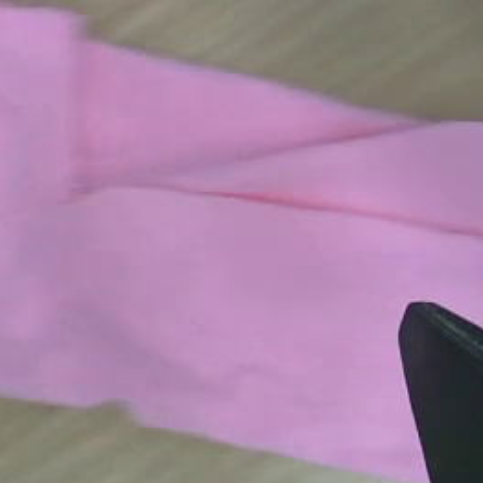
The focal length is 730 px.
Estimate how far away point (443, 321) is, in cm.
12.9
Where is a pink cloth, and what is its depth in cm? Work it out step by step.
Position in the image: (190, 244)
Edges: (225, 442), (291, 88)
Apparent size = √((291 - 225)² + (442 - 88)²) = 360 px
Actual size ≈ 19.7 cm
Depth = focal length · actual size / apparent size = 730 · 19.7 / 360 = 39.9 cm
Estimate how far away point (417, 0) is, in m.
0.40
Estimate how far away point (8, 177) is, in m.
0.42
